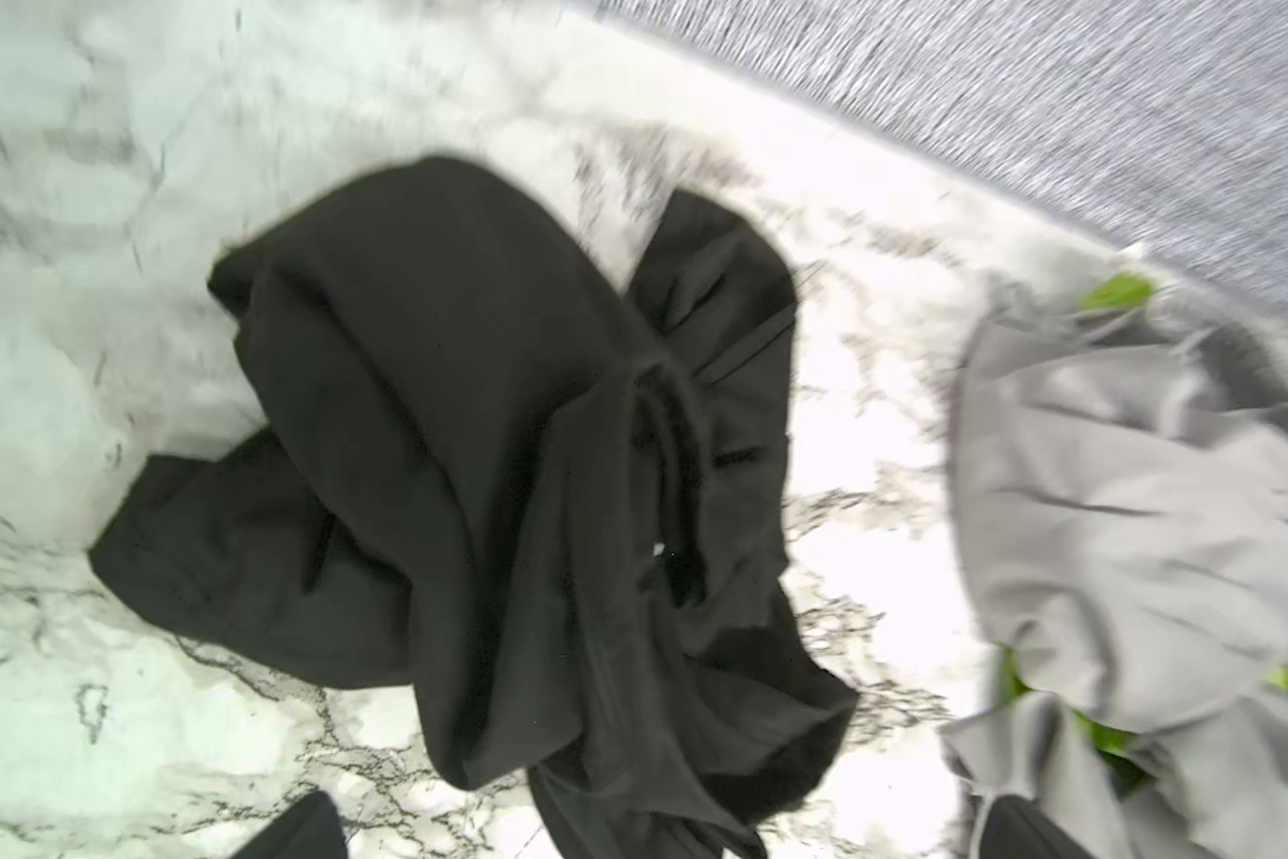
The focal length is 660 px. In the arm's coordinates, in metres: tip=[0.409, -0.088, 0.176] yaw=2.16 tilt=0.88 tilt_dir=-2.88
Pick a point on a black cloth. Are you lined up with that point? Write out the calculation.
Black cloth: pixel (491, 524)
Where the gripper would land if lowered vertically: (514, 775)
Gap right in the image ≈ -0.013 m
Gap up in the image ≈ 0.063 m
Image right, in the arm's axes = (cos(yaw), sin(yaw)) = (cos(2.16), sin(2.16)) = (-0.556, 0.831)
Image up, in the arm's axes = (-sin(yaw), cos(yaw)) = (-0.831, -0.556)
Move = gap right * image right + gap up * image up = -0.013 * (-0.556, 0.831) + 0.063 * (-0.831, -0.556) = (-0.045, -0.046) m
Target = tip + move = (0.409, -0.088) + (-0.045, -0.046) = (0.364, -0.134) m
Length of the move = sqrt((-0.045)^2 + (-0.046)^2) = 0.064 m
Lined up (within 0.02 m)? 0.064 >= 0.02, so no
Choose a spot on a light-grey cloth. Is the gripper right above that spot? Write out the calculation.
Light-grey cloth: pixel (1205, 532)
Where the gripper would land if lowered vertically: (514, 775)
Gap right in the image ≈ 0.308 m
Gap up in the image ≈ 0.085 m
Image right, in the arm's axes = (cos(yaw), sin(yaw)) = (cos(2.16), sin(2.16)) = (-0.556, 0.831)
Image up, in the arm's axes = (-sin(yaw), cos(yaw)) = (-0.831, -0.556)
Move = gap right * image right + gap up * image up = 0.308 * (-0.556, 0.831) + 0.085 * (-0.831, -0.556) = (-0.242, 0.209) m
Target = tip + move = (0.409, -0.088) + (-0.242, 0.209) = (0.167, 0.121) m
Length of the move = sqrt((-0.242)^2 + 0.209^2) = 0.320 m
Lined up (within 0.02 m)? 0.320 >= 0.02, so no
